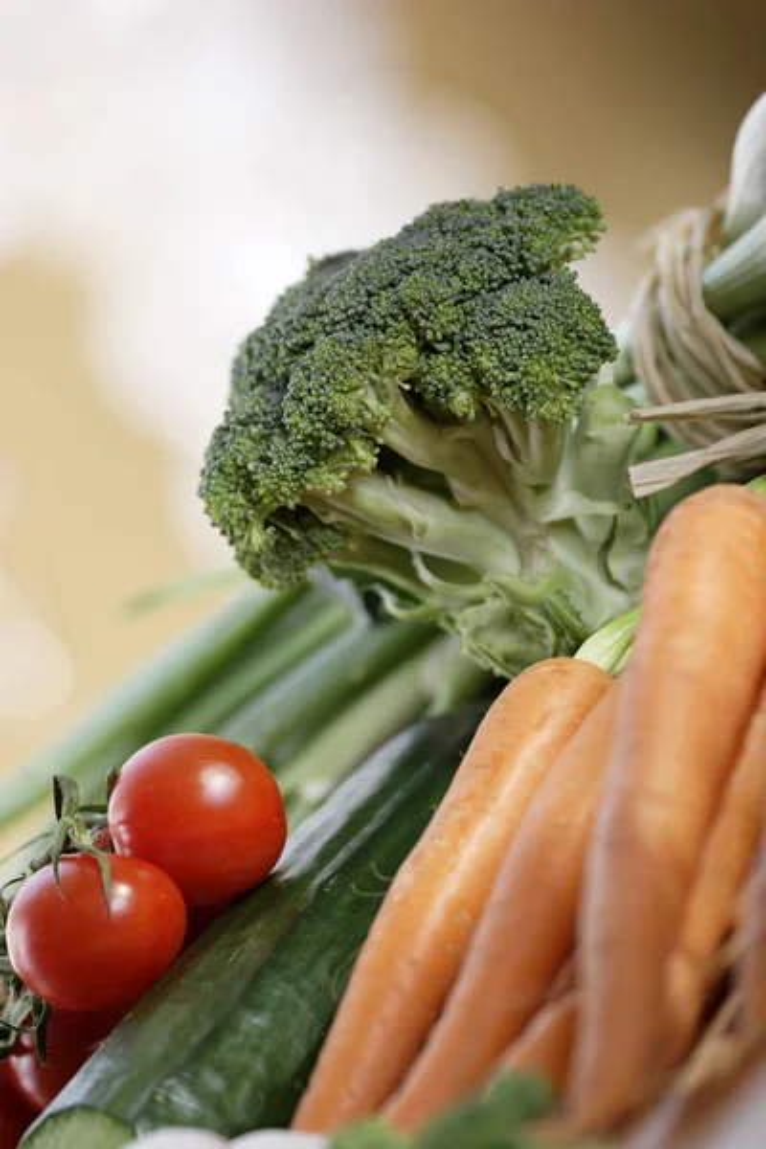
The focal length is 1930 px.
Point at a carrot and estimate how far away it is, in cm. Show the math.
Pixel: (443, 893)
Endpoints: (320, 1130), (565, 659)
Span in pixels = sqrt((565 - 320)**2 + (1130 - 659)**2) = 531 px
Actual span ~ 11.4 cm
Distance = focal length * actual span / span in pixels = 1930 * 11.4 / 531 = 41.4 cm
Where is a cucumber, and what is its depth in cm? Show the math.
Pixel: (265, 968)
Endpoints: (112, 1148), (479, 711)
Span in pixels = sqrt((479 - 112)**2 + (1148 - 711)**2) = 571 px
Actual span ~ 12.9 cm
Distance = focal length * actual span / span in pixels = 1930 * 12.9 / 571 = 43.6 cm
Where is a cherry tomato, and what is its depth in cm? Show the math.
Pixel: (200, 814)
Endpoints: (123, 766), (274, 862)
Span in pixels = sqrt((274 - 123)**2 + (862 - 766)**2) = 179 px
Actual span ~ 4.4 cm
Distance = focal length * actual span / span in pixels = 1930 * 4.4 / 179 = 47.4 cm
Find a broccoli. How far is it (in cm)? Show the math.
Pixel: (443, 429)
Endpoints: (393, 238), (504, 671)
Span in pixels = sqrt((504 - 393)**2 + (671 - 238)**2) = 447 px
Actual span ~ 12.2 cm
Distance = focal length * actual span / span in pixels = 1930 * 12.2 / 447 = 52.7 cm
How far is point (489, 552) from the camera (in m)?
0.55
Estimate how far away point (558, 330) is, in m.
0.50
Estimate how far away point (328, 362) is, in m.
0.50
